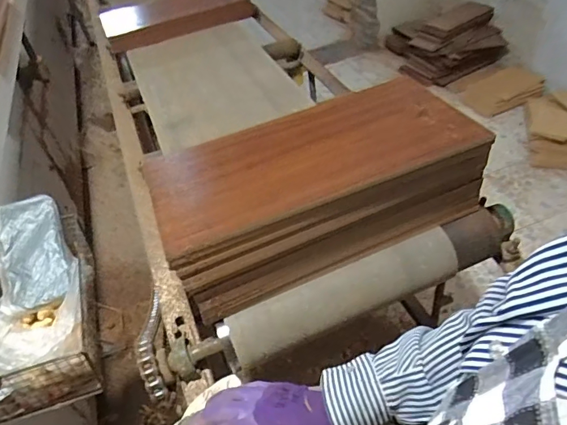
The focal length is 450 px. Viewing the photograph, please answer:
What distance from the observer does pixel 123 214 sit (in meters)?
2.010

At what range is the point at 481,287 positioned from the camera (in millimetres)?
1504

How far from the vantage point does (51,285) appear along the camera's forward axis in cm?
61.8

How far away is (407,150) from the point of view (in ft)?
2.208

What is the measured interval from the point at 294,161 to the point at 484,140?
0.940 ft

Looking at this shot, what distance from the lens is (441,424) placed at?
304 millimetres

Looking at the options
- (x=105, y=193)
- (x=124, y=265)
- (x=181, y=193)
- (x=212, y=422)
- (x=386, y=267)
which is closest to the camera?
(x=212, y=422)

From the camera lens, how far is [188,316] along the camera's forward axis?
800mm

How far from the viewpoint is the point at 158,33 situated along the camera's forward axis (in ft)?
5.363

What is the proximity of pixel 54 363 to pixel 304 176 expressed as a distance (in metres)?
0.400

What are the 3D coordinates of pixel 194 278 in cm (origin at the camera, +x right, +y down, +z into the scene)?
(-12.0, 9.0, 60.6)

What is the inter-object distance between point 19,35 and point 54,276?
1.211 m

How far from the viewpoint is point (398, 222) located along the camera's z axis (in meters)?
0.719

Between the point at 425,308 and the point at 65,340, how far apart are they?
1046mm

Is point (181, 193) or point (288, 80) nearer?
point (181, 193)

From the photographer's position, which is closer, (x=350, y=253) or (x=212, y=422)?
(x=212, y=422)

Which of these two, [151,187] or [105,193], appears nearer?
[151,187]

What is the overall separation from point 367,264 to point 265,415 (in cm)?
34.4

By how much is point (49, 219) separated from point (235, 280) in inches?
11.56

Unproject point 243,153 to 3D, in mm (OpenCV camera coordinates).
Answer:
(-66, -96, 727)

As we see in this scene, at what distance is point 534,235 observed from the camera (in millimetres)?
1696

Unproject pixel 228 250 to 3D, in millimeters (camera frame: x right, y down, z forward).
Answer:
(-74, 52, 601)

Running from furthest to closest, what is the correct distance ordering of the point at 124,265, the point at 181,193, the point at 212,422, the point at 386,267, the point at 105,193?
the point at 105,193 > the point at 124,265 > the point at 386,267 > the point at 181,193 > the point at 212,422
